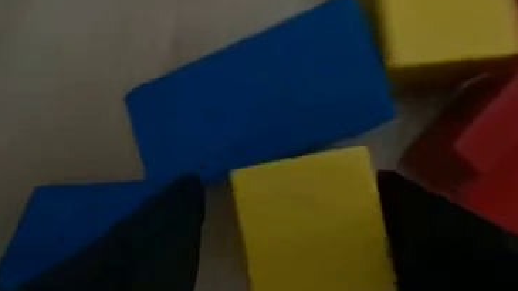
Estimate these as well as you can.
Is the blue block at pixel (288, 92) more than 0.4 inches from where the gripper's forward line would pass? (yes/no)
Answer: Yes.
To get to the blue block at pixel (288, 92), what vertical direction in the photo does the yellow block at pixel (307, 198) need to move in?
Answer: Up.
